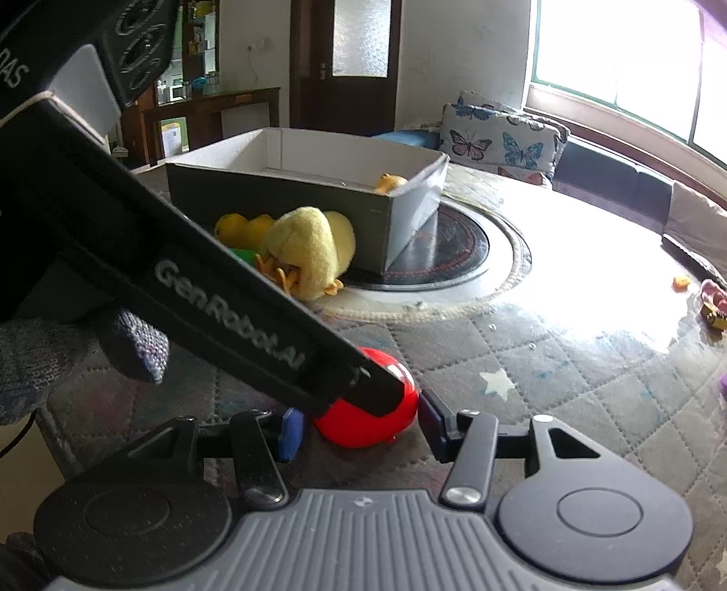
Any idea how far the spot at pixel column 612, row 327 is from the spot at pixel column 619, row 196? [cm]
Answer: Roughly 173.1 cm in a straight line.
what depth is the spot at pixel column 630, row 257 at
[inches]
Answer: 13.9 in, roughly.
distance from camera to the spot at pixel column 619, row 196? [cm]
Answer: I'd say 135.0 cm.
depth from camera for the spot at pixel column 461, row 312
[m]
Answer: It's about 0.242 m away.
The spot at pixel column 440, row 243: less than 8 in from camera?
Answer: no
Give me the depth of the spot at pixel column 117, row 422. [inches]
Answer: Its depth is about 5.9 in.
